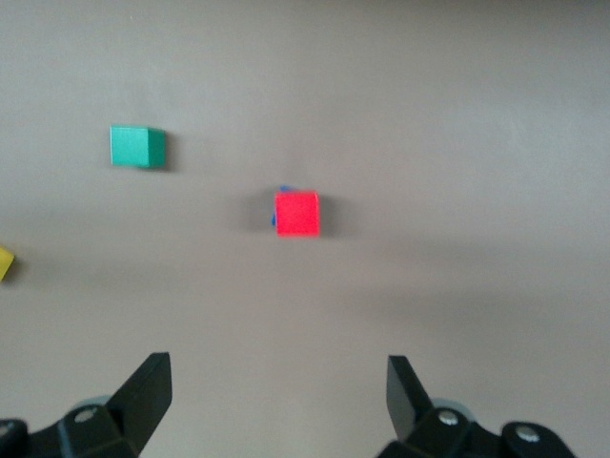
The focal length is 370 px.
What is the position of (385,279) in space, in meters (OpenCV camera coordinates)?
(0.113, 0.071, 0.537)

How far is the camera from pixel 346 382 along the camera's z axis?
1.863ft

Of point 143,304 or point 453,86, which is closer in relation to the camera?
point 453,86

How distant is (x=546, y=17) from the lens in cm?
47.0

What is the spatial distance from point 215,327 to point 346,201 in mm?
271

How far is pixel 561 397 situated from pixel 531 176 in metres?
0.348

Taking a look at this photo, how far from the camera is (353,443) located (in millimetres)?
587

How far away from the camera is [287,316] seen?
550 millimetres

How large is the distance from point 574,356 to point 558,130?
1.107 feet

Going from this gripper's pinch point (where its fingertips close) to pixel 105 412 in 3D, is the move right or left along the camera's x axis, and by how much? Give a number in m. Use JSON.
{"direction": "left", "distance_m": 0.050}

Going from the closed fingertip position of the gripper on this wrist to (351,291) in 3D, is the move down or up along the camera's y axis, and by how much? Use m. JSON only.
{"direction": "down", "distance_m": 0.030}

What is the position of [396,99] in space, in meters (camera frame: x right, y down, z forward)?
(0.119, -0.175, 0.492)

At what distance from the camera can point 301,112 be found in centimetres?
49.8

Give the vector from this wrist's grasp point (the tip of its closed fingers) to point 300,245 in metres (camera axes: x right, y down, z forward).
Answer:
(0.001, -0.038, 0.367)

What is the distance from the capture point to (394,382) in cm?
13.6

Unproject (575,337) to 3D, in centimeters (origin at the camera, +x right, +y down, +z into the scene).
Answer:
(40.1, 16.0, 54.7)

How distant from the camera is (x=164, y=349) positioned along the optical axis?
1.850 ft

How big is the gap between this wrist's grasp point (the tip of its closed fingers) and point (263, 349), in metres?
0.419

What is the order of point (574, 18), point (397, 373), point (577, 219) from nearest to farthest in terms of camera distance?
point (397, 373), point (574, 18), point (577, 219)

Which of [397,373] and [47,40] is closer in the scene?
[397,373]

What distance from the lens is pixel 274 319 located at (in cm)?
55.2

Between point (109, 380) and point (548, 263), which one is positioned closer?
point (548, 263)

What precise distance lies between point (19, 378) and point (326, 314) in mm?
495

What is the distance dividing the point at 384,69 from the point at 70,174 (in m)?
0.459

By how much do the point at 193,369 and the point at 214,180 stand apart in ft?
0.963

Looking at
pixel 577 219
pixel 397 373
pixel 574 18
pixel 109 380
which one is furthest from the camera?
pixel 109 380

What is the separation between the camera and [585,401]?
22.26 inches
